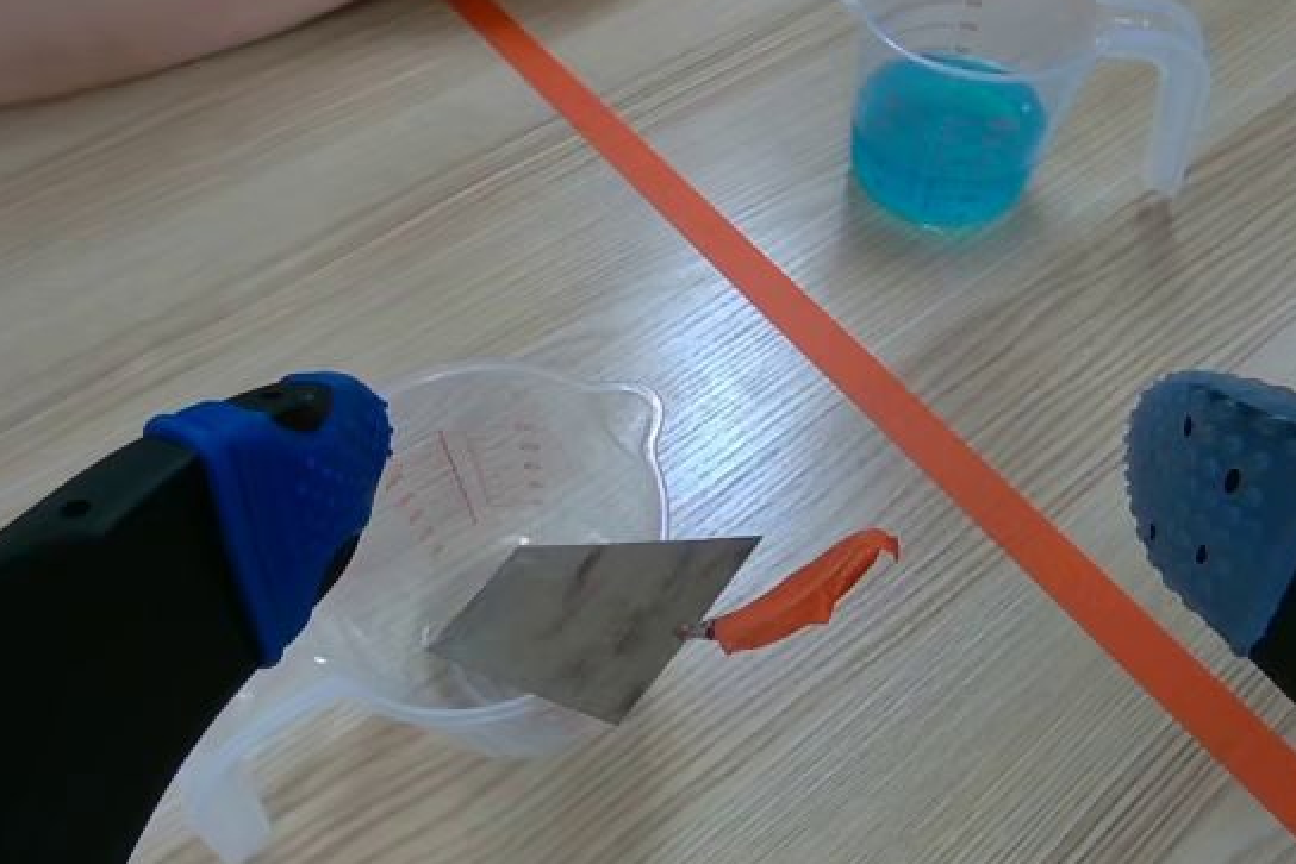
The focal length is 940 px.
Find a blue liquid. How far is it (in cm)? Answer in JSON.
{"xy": [944, 146], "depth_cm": 34.8}
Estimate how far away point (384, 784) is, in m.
0.270
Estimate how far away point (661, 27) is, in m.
0.464
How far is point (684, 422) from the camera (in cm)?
33.8
